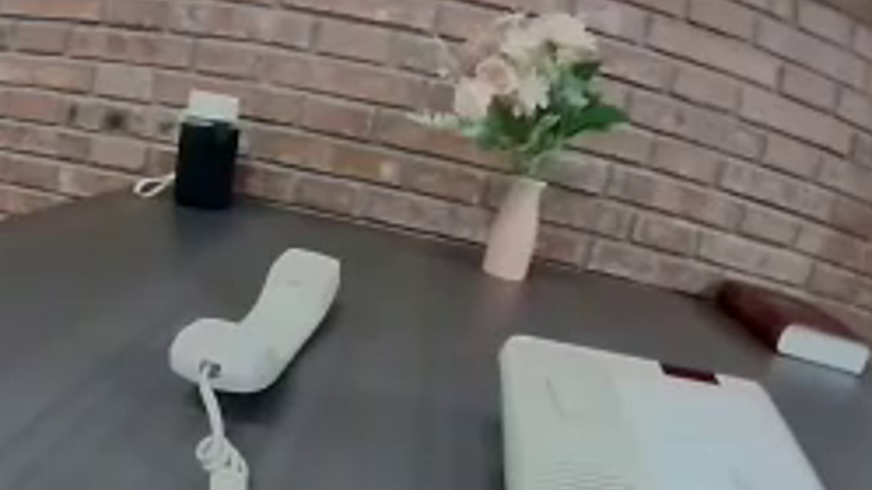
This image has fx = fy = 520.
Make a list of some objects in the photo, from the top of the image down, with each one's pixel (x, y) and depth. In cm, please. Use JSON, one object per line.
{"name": "flower bouquet", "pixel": [523, 89], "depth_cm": 53.3}
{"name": "pink flower vase", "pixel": [513, 236], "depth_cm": 65.6}
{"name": "dark red book", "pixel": [789, 327], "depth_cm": 58.7}

